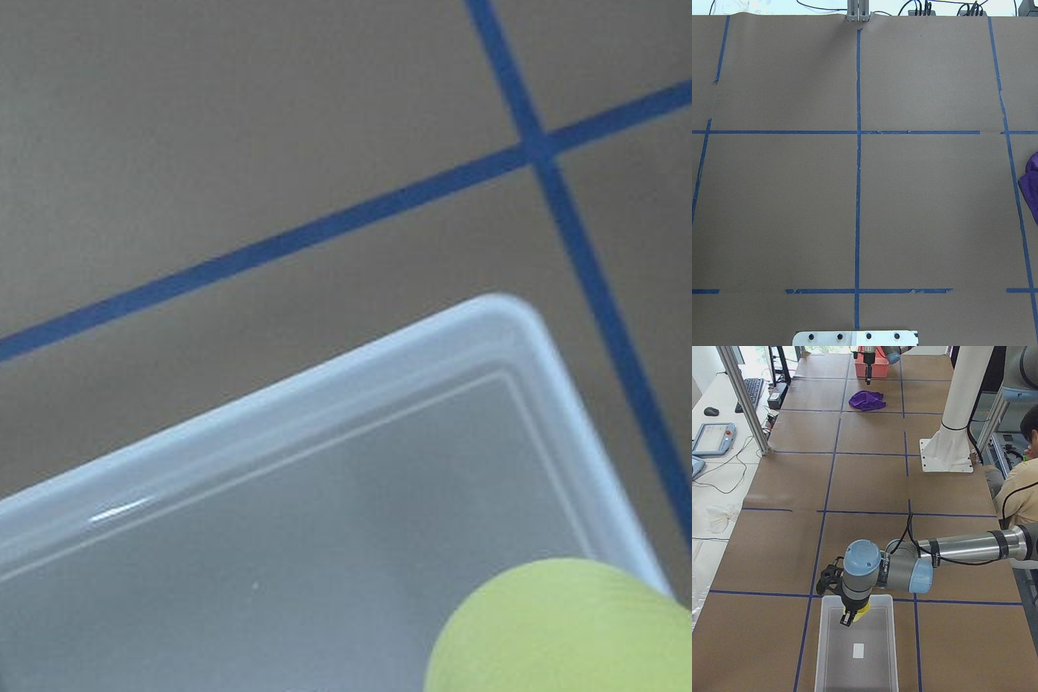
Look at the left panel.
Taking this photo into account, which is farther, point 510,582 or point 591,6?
point 591,6

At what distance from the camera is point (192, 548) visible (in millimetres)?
372

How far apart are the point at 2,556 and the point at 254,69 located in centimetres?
23.2

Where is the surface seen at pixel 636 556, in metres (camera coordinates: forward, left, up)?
(0.248, -0.080, -0.058)

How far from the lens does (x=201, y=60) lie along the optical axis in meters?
0.390

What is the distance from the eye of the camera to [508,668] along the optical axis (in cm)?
14.9

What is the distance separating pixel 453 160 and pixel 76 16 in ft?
0.597

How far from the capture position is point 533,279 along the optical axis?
0.353 metres

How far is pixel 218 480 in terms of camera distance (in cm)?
37.2

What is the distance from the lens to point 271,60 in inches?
15.10

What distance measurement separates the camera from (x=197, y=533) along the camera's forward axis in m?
0.372

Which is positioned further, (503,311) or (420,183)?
(420,183)

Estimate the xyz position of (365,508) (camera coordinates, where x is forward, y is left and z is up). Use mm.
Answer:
(359, -8, -64)

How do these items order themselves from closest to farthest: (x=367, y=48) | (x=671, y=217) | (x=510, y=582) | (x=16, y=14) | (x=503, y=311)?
(x=510, y=582) < (x=503, y=311) < (x=671, y=217) < (x=367, y=48) < (x=16, y=14)

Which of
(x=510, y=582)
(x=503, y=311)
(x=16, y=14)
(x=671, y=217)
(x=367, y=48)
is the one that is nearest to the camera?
(x=510, y=582)

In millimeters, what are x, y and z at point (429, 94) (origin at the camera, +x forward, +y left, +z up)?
(368, -34, 103)

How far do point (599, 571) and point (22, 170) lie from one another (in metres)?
0.321

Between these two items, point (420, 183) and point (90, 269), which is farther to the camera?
point (90, 269)

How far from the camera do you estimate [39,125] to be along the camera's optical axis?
403 millimetres

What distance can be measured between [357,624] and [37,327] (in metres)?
0.184

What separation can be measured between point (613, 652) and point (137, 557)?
27.1 centimetres

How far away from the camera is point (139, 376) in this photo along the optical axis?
38.4 cm

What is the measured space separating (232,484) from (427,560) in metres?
0.084
